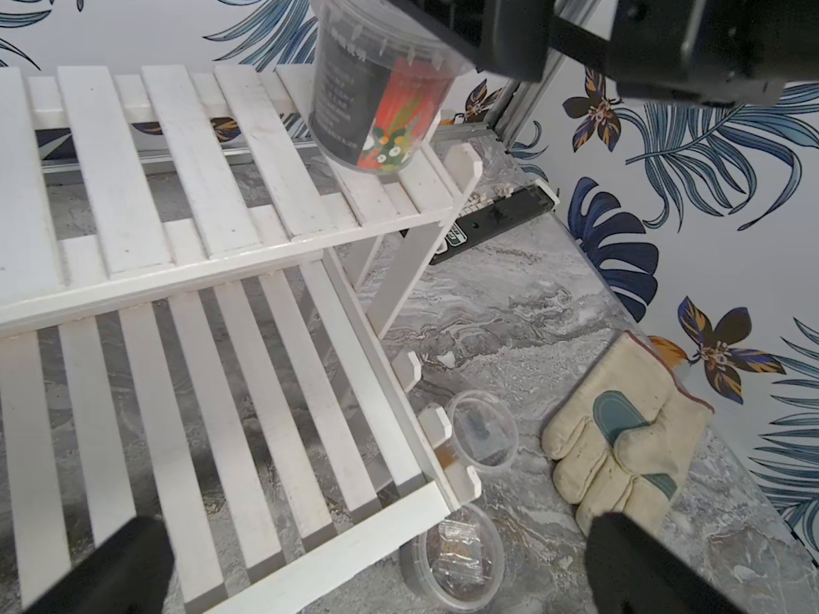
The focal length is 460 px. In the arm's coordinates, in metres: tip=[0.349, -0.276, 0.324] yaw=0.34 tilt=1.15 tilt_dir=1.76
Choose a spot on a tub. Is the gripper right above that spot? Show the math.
Tub: pixel (373, 78)
Spot straight below the gripper: (272, 612)
Offset right in the picture ~ -0.006 m (measured in the arm's xy plane; from this camera angle, the point appears right of the landing spot)
Offset up in the picture ~ 0.146 m
Picture right, in the arm's axes = (cos(yaw), sin(yaw)) = (cos(0.34), sin(0.34)) = (0.943, 0.333)
Picture up, in the arm's axes = (-sin(yaw), cos(yaw)) = (-0.333, 0.943)
Move = offset right * picture right + offset up * picture up = -0.006 * (0.943, 0.333) + 0.146 * (-0.333, 0.943) = (-0.054, 0.136) m
Target = tip + move = (0.349, -0.276) + (-0.054, 0.136) = (0.295, -0.140) m
Distance to move = sqrt((-0.054)**2 + 0.136**2) = 0.146 m
Lined up (within 0.02 m)? 0.146 >= 0.02, so no
